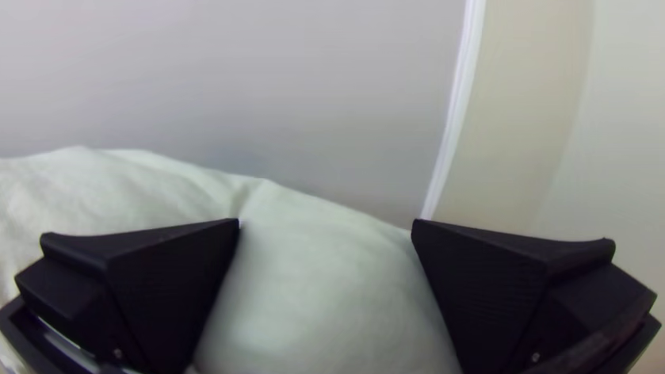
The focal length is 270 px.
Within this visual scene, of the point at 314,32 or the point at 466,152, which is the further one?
the point at 466,152

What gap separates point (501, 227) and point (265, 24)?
61.4cm

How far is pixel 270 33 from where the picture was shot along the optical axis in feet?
0.916

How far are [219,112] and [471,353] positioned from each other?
1.122 ft

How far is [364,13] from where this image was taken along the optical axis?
29.0cm

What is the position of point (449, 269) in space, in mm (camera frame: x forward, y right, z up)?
(80, 37, -27)

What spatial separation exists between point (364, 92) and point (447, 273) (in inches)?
12.13

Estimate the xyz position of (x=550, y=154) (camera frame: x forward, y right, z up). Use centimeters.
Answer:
(43.8, 46.2, 5.3)

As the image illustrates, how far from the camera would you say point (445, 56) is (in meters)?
0.369

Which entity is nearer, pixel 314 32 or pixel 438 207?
pixel 314 32

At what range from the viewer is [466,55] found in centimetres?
37.6

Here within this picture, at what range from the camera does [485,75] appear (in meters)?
0.385

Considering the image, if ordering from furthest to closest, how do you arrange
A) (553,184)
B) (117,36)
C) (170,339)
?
(553,184) → (117,36) → (170,339)

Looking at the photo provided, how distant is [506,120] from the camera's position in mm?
412

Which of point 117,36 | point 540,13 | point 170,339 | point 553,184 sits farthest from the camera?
point 553,184

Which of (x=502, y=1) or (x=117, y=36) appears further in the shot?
(x=502, y=1)

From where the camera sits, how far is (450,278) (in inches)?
3.10

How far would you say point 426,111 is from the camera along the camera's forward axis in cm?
40.7

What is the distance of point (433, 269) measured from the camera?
0.296 feet

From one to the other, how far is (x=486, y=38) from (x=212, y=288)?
0.491 meters

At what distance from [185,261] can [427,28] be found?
40.5 cm

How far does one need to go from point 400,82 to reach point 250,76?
208 mm

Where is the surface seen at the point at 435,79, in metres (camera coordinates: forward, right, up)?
(0.384, 0.164, 0.166)
